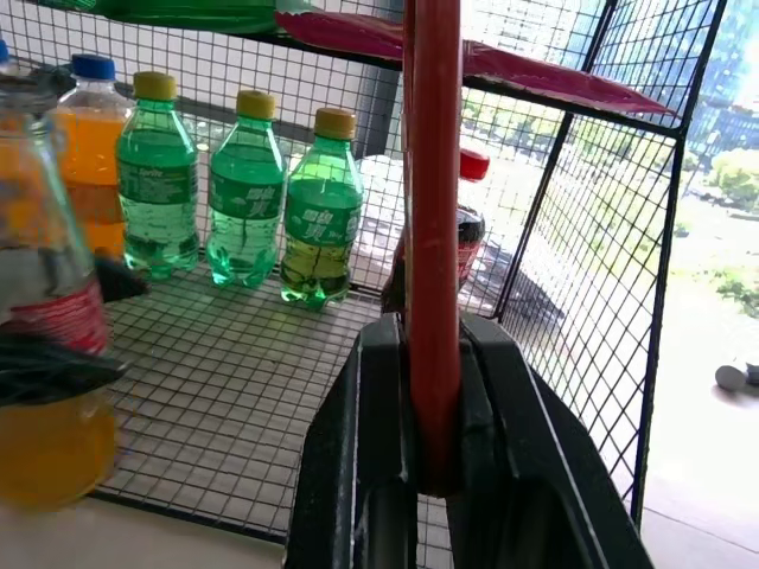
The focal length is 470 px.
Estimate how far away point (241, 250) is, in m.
0.369
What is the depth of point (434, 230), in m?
0.062
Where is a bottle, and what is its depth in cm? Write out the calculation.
Location: (246, 166)
Edge pixels: (242, 283), (251, 91)
Size in pixels = √((251 - 242)² + (283 - 91)²) = 192 px
Real size ≈ 14.8 cm
Distance = focal length · real size / size in pixels = 470 · 14.8 / 192 = 36.2 cm
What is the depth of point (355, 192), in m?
0.348
